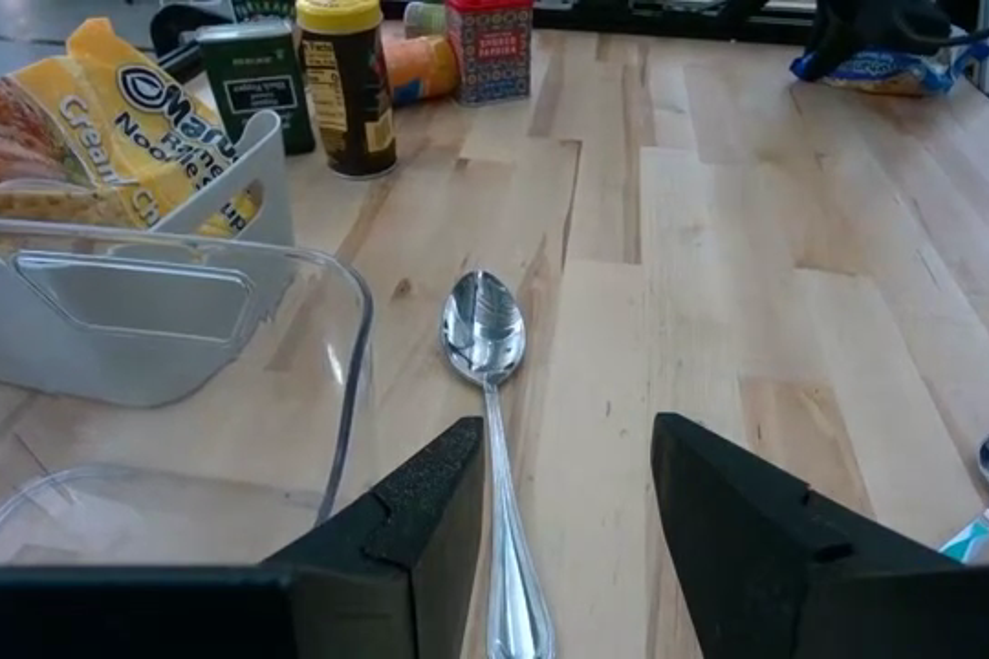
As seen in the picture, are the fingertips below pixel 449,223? Yes.
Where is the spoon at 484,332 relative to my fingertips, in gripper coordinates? You'd move 2.5 cm left, 3.6 cm down and 15.8 cm forward.
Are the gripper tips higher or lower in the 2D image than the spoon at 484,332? The gripper tips are lower in the 2D image.
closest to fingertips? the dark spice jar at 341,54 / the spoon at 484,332 The closer one is the spoon.
